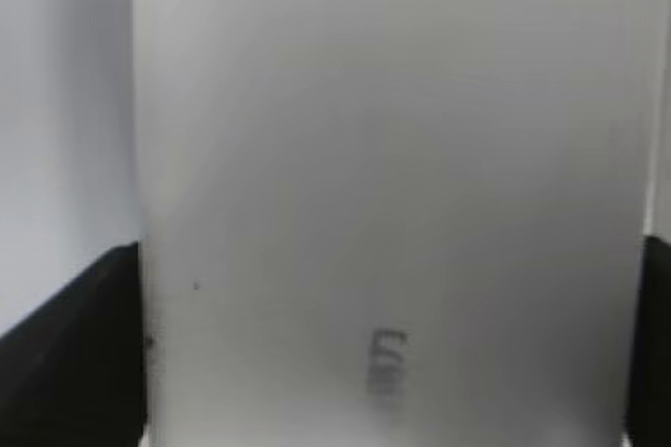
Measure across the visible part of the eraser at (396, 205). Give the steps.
Physical size ≈ 6.0 cm
Endpoints: (144, 205), (645, 205)
Apparent size = 645 - 144 = 501 px
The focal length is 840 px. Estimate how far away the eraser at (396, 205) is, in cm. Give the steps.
Distance = focal length * physical size / apparent size = 840 * 6.0 / 501 = 10.1 cm
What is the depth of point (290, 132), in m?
0.10
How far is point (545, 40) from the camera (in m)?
0.10
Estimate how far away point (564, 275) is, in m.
0.10
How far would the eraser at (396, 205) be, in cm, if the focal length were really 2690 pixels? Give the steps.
Distance = focal length * physical size / apparent size = 2690 * 6.0 / 501 = 32.2 cm
